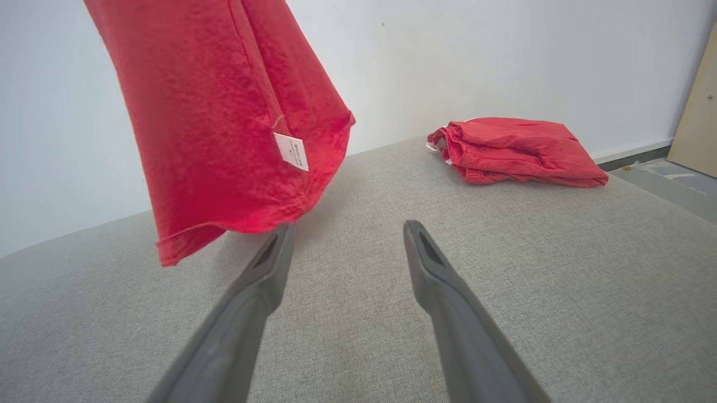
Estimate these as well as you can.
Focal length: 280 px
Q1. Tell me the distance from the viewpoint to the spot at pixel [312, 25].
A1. about 530mm

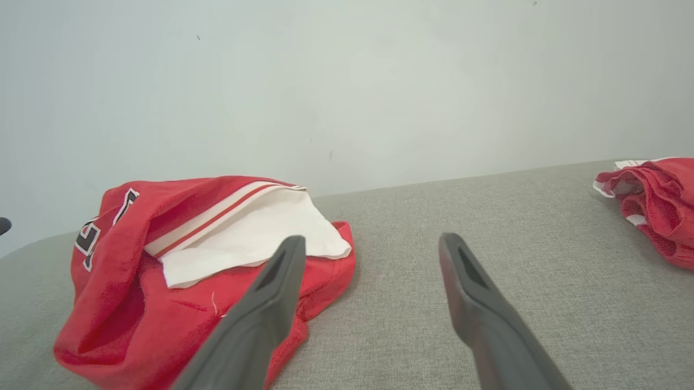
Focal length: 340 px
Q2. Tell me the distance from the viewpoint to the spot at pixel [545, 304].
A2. about 203mm

